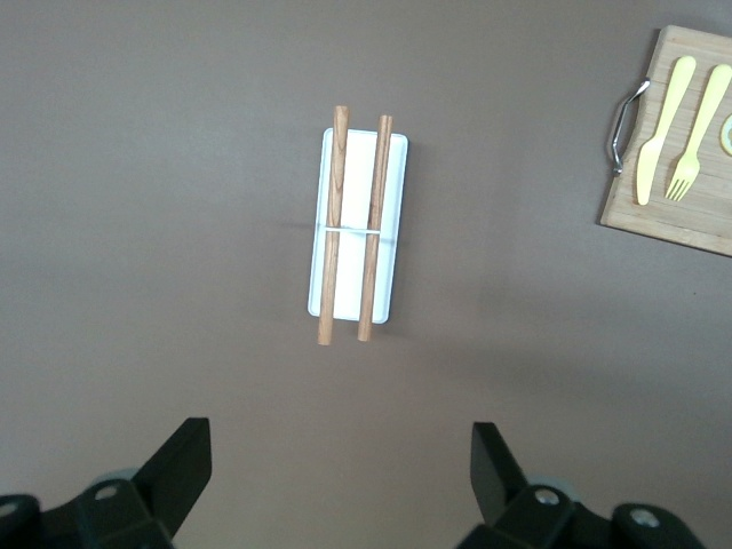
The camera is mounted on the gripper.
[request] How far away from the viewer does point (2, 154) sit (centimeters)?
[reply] Point (2, 154) sits about 57.8 cm away.
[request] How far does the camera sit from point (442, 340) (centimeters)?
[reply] Roughly 58.7 cm.
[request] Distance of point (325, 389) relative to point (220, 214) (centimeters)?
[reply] Just about 27.1 cm.
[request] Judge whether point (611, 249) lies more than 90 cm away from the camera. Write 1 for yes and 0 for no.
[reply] 0
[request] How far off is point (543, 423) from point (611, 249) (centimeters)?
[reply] Around 24.6 cm.
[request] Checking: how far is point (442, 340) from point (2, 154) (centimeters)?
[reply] My estimate is 62.7 cm.
